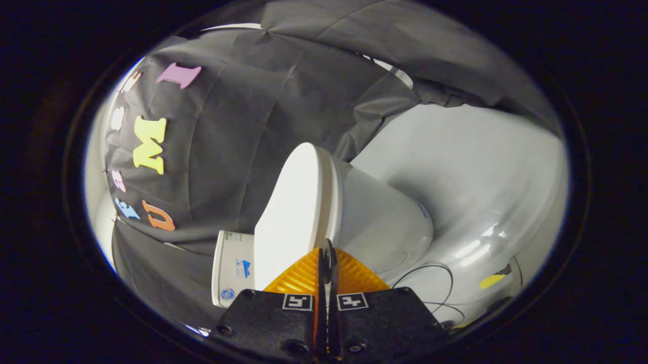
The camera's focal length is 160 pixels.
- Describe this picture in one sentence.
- A fisheye view past a gripper shows a white toilet in front of black sheeting decorated with colourful letters.
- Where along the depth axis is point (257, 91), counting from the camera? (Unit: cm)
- about 65.2 cm
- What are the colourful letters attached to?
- The colourful letters are on the black sheet.
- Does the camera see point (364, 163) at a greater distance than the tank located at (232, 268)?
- yes
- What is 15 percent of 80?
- It is 12.
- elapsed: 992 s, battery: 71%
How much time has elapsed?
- The elapsed time is 992 seconds.
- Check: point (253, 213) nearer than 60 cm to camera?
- no
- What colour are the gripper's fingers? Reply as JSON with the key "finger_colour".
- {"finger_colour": "orange"}
